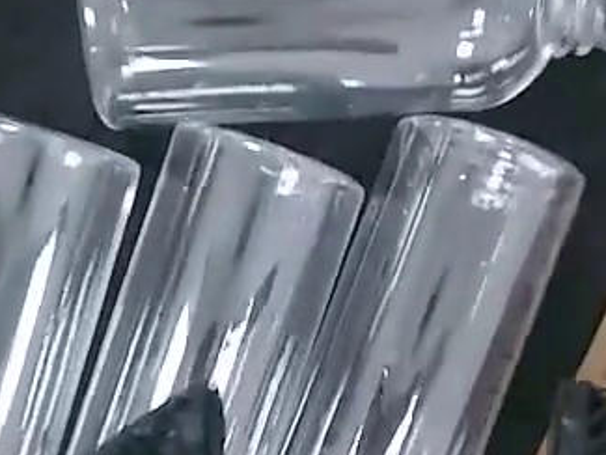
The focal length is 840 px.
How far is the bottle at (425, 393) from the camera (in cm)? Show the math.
True size ≈ 4.0 cm
Edges: (320, 354), (493, 419)
Apparent size = √((493 - 320)² + (419 - 354)²) = 185 px
Depth = focal length · true size / apparent size = 840 · 4.0 / 185 = 18.2 cm
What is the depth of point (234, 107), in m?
0.180
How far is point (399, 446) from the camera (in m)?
0.177
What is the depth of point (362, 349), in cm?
17.9
